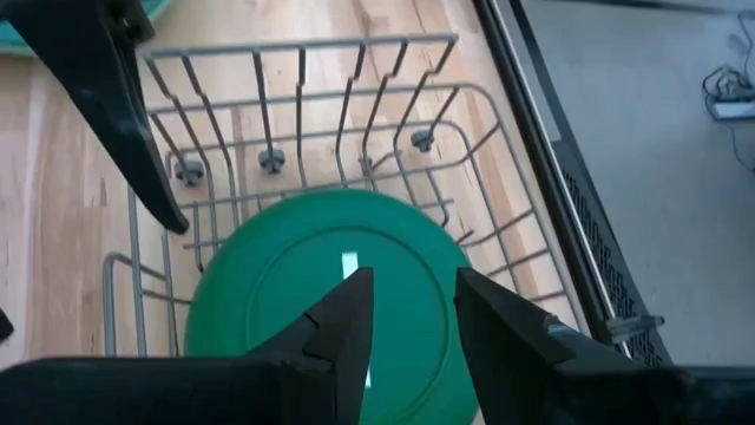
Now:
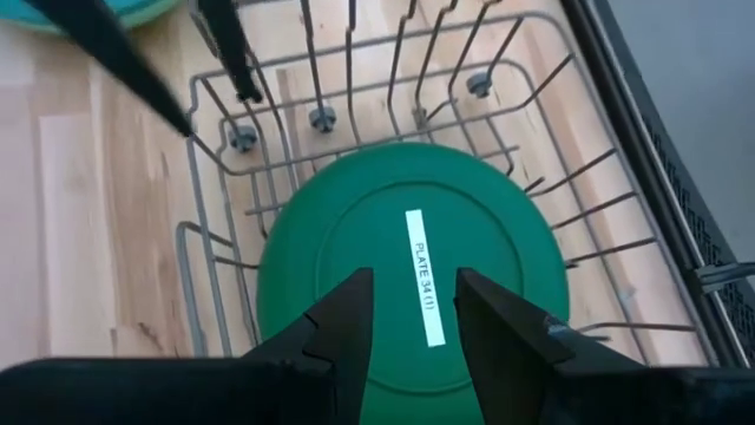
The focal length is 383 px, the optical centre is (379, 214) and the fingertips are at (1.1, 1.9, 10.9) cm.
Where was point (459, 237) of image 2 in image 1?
[392, 282]
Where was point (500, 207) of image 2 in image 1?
[433, 255]
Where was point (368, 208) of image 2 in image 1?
[307, 248]
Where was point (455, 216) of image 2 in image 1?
[390, 261]
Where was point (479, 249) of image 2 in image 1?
[409, 294]
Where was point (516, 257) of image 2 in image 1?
[443, 304]
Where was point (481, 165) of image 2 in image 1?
[419, 215]
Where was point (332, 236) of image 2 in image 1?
[269, 274]
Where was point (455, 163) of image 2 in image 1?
[395, 211]
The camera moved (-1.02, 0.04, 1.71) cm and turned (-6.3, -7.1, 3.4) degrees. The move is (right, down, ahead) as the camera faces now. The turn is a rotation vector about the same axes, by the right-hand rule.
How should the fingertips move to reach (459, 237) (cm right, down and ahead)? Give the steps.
Match in image 1: (392, 282)
Lens distortion: small
With the camera's turn undone = (392, 282) rotated by (6.3, 7.1, -3.4) degrees = (442, 237)
Disparity in x = 442 − 459 = -17 px
Pixels from centre = 442 − 379 = 63 px
Depth = (focal length × move right − pixels from centre × move ahead) / disparity = (383 × (-1.02) − 63 × 1.71) / (-17) = (-390.66 − 107.73) / (-17) = -498.39 / (-17) = 29.3 cm
Right of the camera = (x − centre x) × depth / focal length = (459 − 379) × 29.3 / 383 = 6.1 cm
Down from the camera = (y − centre y) × depth / focal length = (237 − 214) × 29.3 / 383 = 1.8 cm
Offset = (right, down, depth) − fingertips = (6.1, 1.8, 29.3) − (1.1, 1.9, 10.9) = (5.0, -0.1, 18.4) cm
Would the fingertips close on that exact spot? no
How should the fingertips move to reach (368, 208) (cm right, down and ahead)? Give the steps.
Match in image 1: (307, 248)
Lens distortion: small
With the camera's turn undone = (307, 248) rotated by (6.3, 7.1, -3.4) degrees = (356, 208)
Disparity in x = 356 − 368 = -12 px
Pixels from centre = 356 − 379 = -23 px
Depth = (focal length × move right − pixels from centre × move ahead) / disparity = (383 × (-1.02) − (-23) × 1.71) / (-12) = (-390.66 − (-39.33)) / (-12) = -351.33 / (-12) = 29.3 cm
Right of the camera = (x − centre x) × depth / focal length = (368 − 379) × 29.3 / 383 = -0.8 cm
Down from the camera = (y − centre y) × depth / focal length = (208 − 214) × 29.3 / 383 = -0.5 cm
Offset = (right, down, depth) − fingertips = (-0.8, -0.5, 29.3) − (1.1, 1.9, 10.9) = (-1.9, -2.4, 18.4) cm
Would the fingertips close on that exact spot? no
